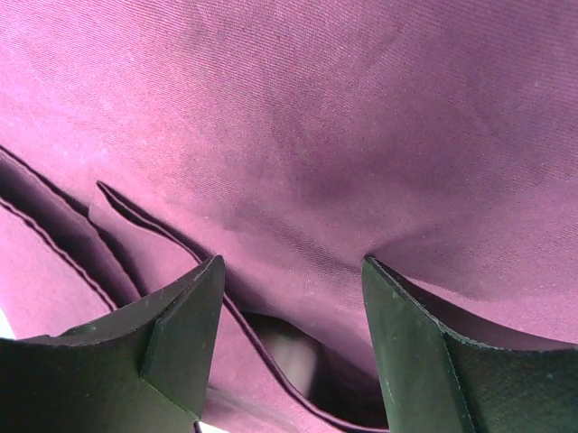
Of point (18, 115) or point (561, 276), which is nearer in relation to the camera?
point (561, 276)

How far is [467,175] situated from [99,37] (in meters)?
0.120

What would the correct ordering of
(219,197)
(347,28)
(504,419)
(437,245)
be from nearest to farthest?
(504,419)
(347,28)
(437,245)
(219,197)

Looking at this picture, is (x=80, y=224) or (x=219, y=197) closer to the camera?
(x=219, y=197)

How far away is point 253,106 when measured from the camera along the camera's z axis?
0.361 ft

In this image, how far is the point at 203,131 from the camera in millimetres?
125

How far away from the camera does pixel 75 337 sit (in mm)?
65

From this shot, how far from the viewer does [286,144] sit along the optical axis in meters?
0.117

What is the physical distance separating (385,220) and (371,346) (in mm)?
95

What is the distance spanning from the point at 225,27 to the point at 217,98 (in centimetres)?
2.3

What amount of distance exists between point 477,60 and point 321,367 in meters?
0.184

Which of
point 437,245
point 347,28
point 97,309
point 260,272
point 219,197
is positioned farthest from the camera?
point 97,309

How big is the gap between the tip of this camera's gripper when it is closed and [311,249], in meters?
0.011

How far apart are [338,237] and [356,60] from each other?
70 millimetres

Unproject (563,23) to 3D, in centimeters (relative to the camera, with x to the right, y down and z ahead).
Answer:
(5.3, -4.0, 7.0)

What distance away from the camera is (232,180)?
13.9 cm

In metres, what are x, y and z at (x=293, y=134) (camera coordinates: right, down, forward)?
(-0.001, -0.028, 0.113)

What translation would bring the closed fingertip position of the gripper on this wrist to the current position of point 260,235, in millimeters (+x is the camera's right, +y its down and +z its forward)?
(-15, -12, 9)

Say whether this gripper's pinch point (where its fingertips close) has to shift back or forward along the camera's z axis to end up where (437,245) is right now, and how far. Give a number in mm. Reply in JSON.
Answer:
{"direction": "back", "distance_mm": 23}

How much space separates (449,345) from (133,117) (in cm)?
12.7

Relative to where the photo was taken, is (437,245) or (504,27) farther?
(437,245)

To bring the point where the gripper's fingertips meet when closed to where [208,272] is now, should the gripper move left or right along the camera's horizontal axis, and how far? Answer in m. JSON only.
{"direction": "left", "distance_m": 0.029}

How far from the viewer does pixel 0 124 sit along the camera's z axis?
6.50 inches

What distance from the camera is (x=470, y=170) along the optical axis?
3.94 inches

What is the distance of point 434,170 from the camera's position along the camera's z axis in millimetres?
105

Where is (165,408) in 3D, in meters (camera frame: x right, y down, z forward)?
(-0.031, 0.044, 0.084)

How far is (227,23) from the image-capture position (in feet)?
0.306
